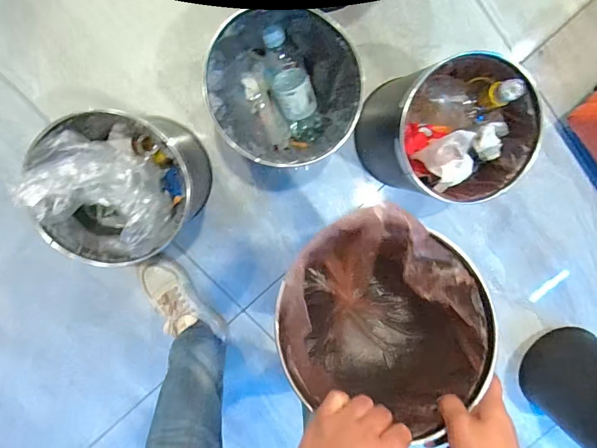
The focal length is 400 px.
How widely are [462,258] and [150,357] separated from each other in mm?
731

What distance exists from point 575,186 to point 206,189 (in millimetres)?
831

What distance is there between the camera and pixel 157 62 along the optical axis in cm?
78.0

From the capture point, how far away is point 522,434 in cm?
100.7

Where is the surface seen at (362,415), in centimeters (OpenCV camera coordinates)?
(5.7, 17.1, 35.4)

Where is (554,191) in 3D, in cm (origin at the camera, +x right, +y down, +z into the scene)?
(58.6, -7.6, 91.0)

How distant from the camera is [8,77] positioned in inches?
29.31

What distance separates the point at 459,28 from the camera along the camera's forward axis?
2.709 feet

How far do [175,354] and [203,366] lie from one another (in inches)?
2.50

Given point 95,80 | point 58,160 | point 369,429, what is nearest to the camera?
point 369,429

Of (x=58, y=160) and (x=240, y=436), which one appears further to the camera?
(x=240, y=436)

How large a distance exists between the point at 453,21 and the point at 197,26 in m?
0.52

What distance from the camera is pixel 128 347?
0.87 metres

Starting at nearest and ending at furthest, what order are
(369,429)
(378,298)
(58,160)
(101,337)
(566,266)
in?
1. (369,429)
2. (58,160)
3. (378,298)
4. (101,337)
5. (566,266)

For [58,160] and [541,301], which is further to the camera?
[541,301]

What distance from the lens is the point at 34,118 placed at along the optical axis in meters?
0.75

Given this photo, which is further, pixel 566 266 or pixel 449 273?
pixel 566 266

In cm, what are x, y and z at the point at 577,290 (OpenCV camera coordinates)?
(69.1, 16.4, 98.1)

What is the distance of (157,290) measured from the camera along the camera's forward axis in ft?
2.69

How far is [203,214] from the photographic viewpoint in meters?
0.84

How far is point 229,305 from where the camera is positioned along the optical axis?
0.89 metres

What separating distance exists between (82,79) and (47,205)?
0.39m

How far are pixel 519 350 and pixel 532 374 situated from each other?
0.265ft
